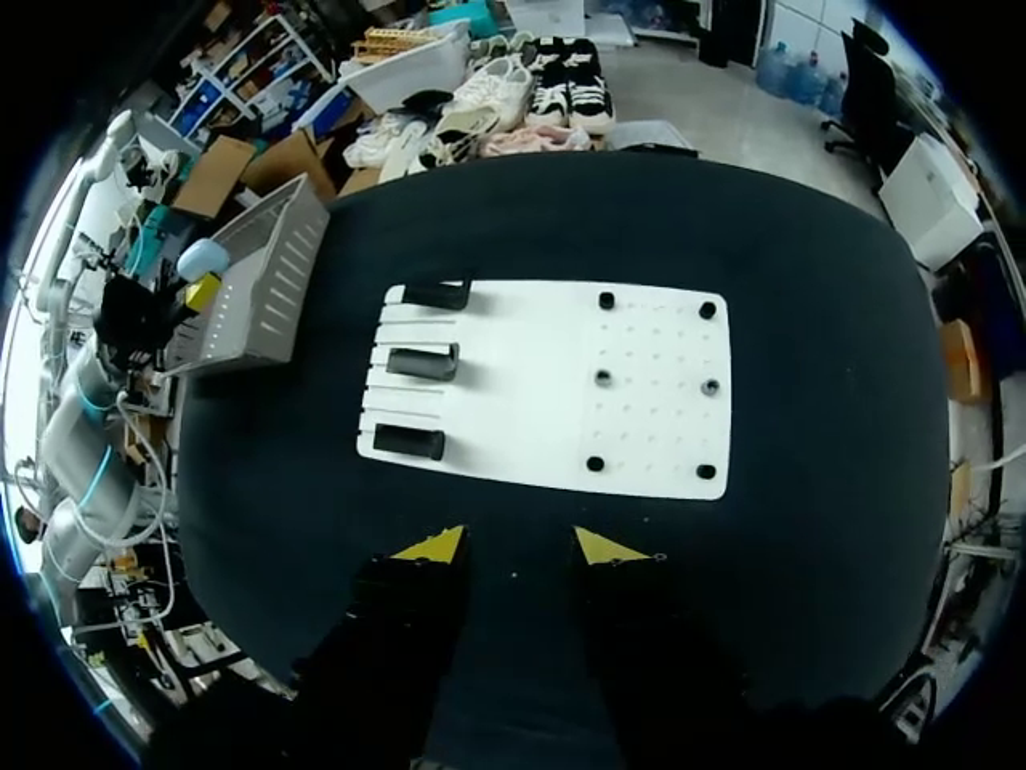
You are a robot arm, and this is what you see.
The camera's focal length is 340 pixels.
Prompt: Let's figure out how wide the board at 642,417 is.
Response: Just about 6.3 inches.

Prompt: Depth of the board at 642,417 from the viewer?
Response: Close to 8.9 inches.

